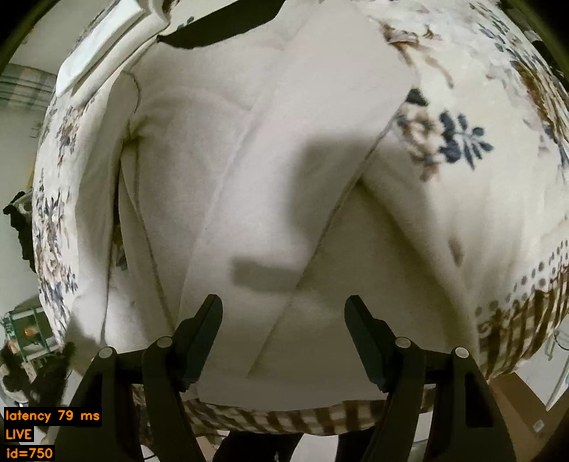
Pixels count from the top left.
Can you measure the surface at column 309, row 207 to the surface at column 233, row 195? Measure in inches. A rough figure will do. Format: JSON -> {"value_in": 2}
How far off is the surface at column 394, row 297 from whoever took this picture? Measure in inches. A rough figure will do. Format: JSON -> {"value_in": 6}
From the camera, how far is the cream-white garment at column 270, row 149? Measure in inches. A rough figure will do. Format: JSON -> {"value_in": 6}
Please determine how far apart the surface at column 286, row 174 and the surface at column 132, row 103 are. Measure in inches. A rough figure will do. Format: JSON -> {"value_in": 9}
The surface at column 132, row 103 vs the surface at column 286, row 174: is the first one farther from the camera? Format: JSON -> {"value": true}
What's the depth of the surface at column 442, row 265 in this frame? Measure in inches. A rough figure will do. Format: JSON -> {"value_in": 5}
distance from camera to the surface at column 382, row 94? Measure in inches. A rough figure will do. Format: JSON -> {"value_in": 5}
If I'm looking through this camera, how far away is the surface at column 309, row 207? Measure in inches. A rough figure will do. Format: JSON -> {"value_in": 6}
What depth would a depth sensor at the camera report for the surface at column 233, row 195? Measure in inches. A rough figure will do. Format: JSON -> {"value_in": 6}
